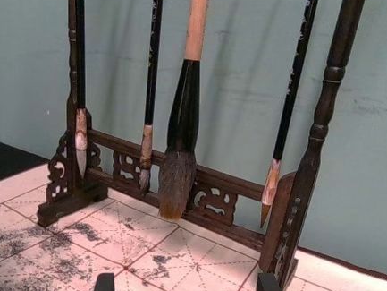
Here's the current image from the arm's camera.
Operator: At what distance from the camera does the spot at pixel <360, 261> appear? A rough figure will do.
Robot: around 38 cm
Operator: At what distance from the camera does the spot at pixel <330, 15> appear? A rough figure will do.
Robot: around 35 cm
Operator: At what distance from the camera does the spot at pixel <278, 157> appear? A rough figure will do.
Robot: around 27 cm
Operator: At what distance from the camera does the spot at pixel <172, 214> appear? A rough figure will do.
Robot: around 32 cm
Operator: At what distance from the camera does the spot at pixel <307, 116> appear? A rough figure will do.
Robot: around 38 cm
